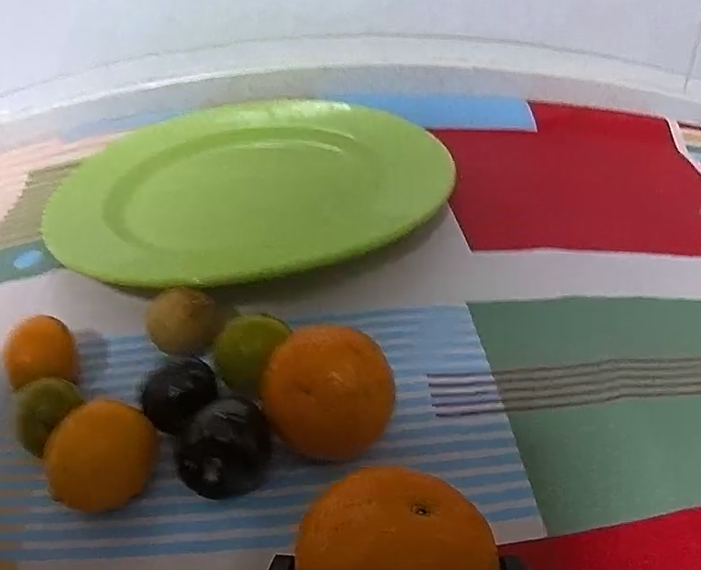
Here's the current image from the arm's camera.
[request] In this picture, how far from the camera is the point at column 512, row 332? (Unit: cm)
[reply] approx. 21.5 centimetres
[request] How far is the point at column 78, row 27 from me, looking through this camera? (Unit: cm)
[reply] approx. 34.5 centimetres
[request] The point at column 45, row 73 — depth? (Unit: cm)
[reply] approx. 36.0 centimetres
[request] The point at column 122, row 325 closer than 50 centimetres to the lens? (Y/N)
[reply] Y
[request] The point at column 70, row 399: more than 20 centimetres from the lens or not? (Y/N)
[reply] N
